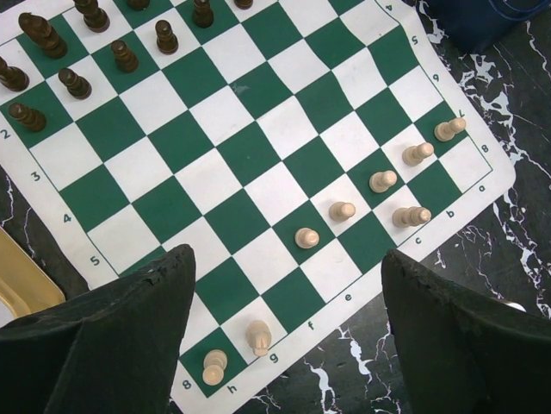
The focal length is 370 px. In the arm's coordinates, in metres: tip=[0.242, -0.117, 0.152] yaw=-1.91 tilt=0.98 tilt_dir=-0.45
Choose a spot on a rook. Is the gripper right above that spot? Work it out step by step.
Rook: at (14, 78)
Where the gripper would land: (259, 251)
Gap right in the picture ~ -0.174 m
Gap up in the picture ~ 0.120 m
Picture right, in the arm's axes = (cos(yaw), sin(yaw)) = (cos(-1.91), sin(-1.91)) = (-0.333, -0.943)
Picture up, in the arm's axes = (-sin(yaw), cos(yaw)) = (0.943, -0.333)
Move = gap right * picture right + gap up * picture up = -0.174 * (-0.333, -0.943) + 0.120 * (0.943, -0.333) = (0.171, 0.124) m
New position = tip + move = (0.242, -0.117) + (0.171, 0.124) = (0.413, 0.007) m
Length of the move = sqrt(0.171**2 + 0.124**2) = 0.211 m
Lined up (within 0.02 m)? 0.211 >= 0.02, so no
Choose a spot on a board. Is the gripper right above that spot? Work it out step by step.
Board: at (212, 148)
Where the gripper would land: (259, 251)
Gap right in the picture ~ -0.037 m
Gap up in the picture ~ 0.078 m
Picture right, in the arm's axes = (cos(yaw), sin(yaw)) = (cos(-1.91), sin(-1.91)) = (-0.333, -0.943)
Picture up, in the arm's axes = (-sin(yaw), cos(yaw)) = (0.943, -0.333)
Move = gap right * picture right + gap up * picture up = -0.037 * (-0.333, -0.943) + 0.078 * (0.943, -0.333) = (0.086, 0.009) m
New position = tip + move = (0.242, -0.117) + (0.086, 0.009) = (0.328, -0.108) m
Length of the move = sqrt(0.086**2 + 0.009**2) = 0.086 m
Lined up (within 0.02 m)? 0.086 >= 0.02, so no
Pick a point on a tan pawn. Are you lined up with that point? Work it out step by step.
Tan pawn: at (214, 361)
Where the gripper would land: (259, 251)
Gap right in the picture ~ -0.032 m
Gap up in the picture ~ -0.077 m
Picture right, in the arm's axes = (cos(yaw), sin(yaw)) = (cos(-1.91), sin(-1.91)) = (-0.333, -0.943)
Picture up, in the arm's axes = (-sin(yaw), cos(yaw)) = (0.943, -0.333)
Move = gap right * picture right + gap up * picture up = -0.032 * (-0.333, -0.943) + (-0.077) * (0.943, -0.333) = (-0.062, 0.056) m
New position = tip + move = (0.242, -0.117) + (-0.062, 0.056) = (0.180, -0.061) m
Length of the move = sqrt((-0.062)**2 + 0.056**2) = 0.084 m
Lined up (within 0.02 m)? 0.084 >= 0.02, so no
